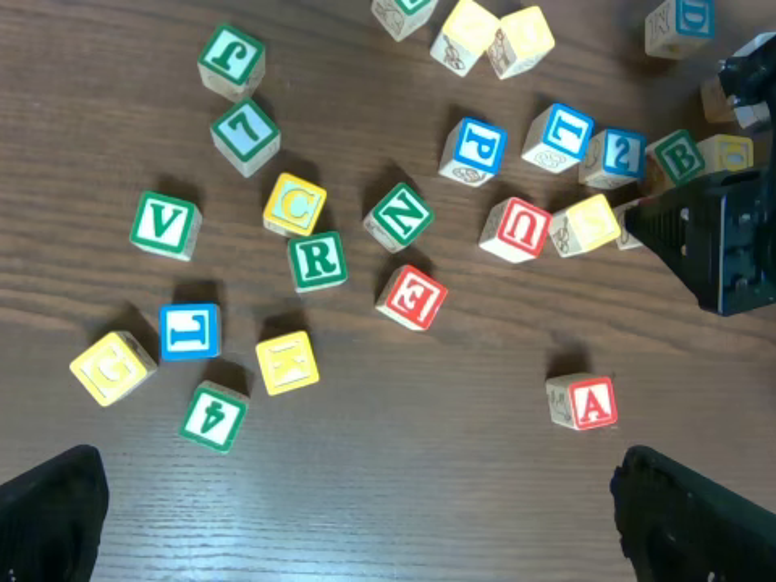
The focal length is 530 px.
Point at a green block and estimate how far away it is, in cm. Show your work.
Position in the image: (314, 251)
Edges: (291, 267), (343, 256)
Span in pixels = sqrt((343 - 291)^2 + (267 - 256)^2) = 53 px
Physical span: about 3.1 cm
Depth = focal length * physical span / span in pixels = 530 * 3.1 / 53 = 31.0 cm
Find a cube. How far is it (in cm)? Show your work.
Position in the image: (563, 128)
Edges: (545, 169), (572, 109)
Span in pixels = sqrt((572 - 545)^2 + (169 - 109)^2) = 66 px
Physical span: about 4.1 cm
Depth = focal length * physical span / span in pixels = 530 * 4.1 / 66 = 32.9 cm
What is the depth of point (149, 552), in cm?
30.8
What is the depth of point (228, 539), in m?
0.32
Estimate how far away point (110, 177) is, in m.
0.32
